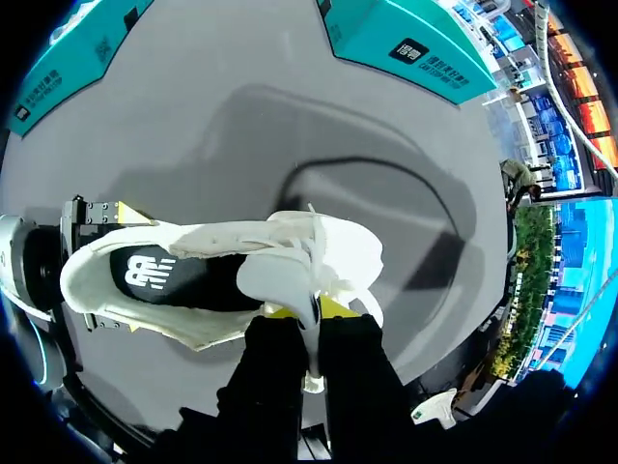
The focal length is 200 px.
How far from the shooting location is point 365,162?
259mm

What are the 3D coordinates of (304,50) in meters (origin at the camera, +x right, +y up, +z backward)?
(-0.014, 0.266, -0.235)

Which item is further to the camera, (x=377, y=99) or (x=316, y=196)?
(x=377, y=99)

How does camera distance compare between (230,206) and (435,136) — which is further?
(435,136)

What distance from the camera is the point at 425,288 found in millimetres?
293

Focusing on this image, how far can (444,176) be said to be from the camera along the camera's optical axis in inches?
12.57

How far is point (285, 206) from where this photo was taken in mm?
222

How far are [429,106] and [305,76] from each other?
0.263 m

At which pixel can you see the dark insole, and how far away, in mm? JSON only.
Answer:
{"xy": [159, 272], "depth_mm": 141}

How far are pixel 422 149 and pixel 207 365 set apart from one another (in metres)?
0.454

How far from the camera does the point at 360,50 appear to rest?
23.3 centimetres

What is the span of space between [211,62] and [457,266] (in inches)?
21.28

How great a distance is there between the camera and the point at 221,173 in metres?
0.200

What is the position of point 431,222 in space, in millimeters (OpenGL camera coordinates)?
(194, 0, -299)

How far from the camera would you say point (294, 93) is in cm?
22.9

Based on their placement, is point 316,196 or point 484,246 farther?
point 484,246

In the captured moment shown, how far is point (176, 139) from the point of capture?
18.2cm

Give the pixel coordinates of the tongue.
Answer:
(275, 275)

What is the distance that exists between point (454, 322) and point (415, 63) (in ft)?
1.709
